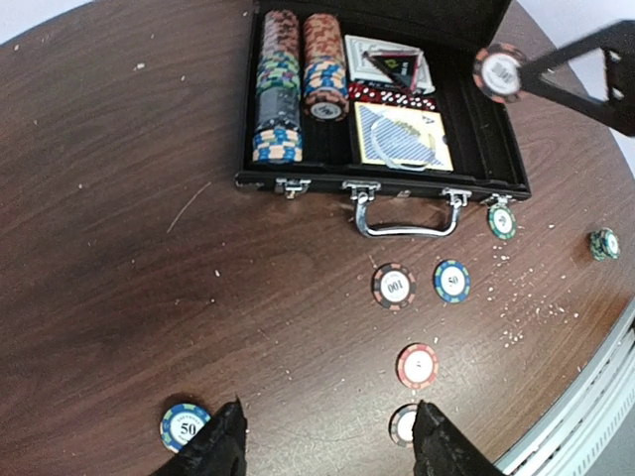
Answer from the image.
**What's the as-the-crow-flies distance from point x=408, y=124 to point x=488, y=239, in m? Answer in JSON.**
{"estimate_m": 0.145}

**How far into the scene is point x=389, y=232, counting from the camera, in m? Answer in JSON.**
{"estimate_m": 0.285}

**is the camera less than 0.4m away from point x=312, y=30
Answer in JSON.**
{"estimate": true}

